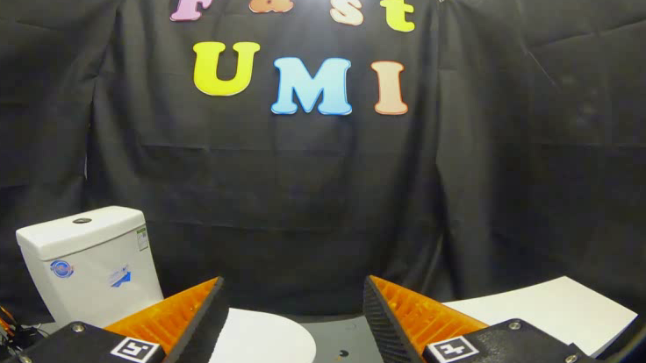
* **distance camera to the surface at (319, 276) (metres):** 1.22
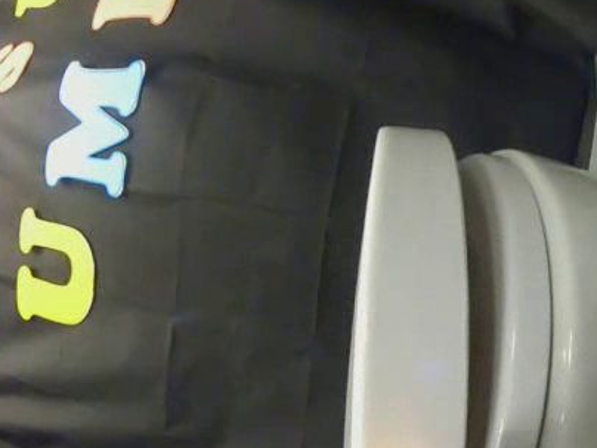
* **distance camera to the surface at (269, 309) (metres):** 1.05
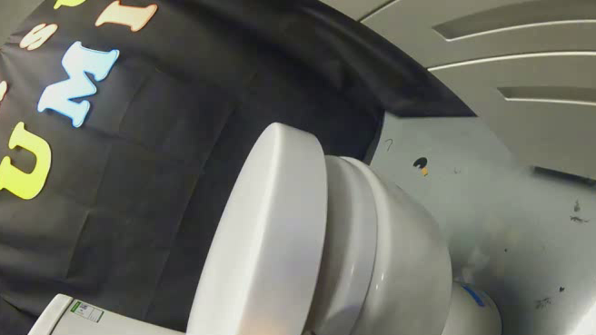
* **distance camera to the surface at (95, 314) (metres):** 0.35
